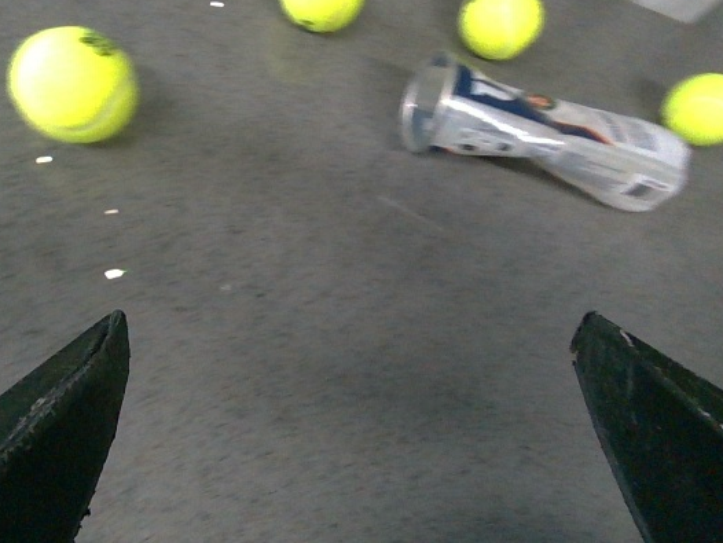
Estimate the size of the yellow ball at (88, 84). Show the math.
True size ≈ 6.7 cm
Edges: (8, 84), (136, 84)
Size in pixels = 136 − 8 = 128 px
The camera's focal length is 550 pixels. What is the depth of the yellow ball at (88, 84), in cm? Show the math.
Distance from the camera = focal length × true size / size in pixels = 550 × 6.7 / 128 = 28.8 cm
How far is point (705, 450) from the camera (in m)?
0.07
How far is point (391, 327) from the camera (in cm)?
33.8
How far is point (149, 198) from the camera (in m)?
0.33
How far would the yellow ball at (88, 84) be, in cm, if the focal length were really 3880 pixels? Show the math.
Distance from the camera = focal length × true size / size in pixels = 3880 × 6.7 / 128 = 203.1 cm
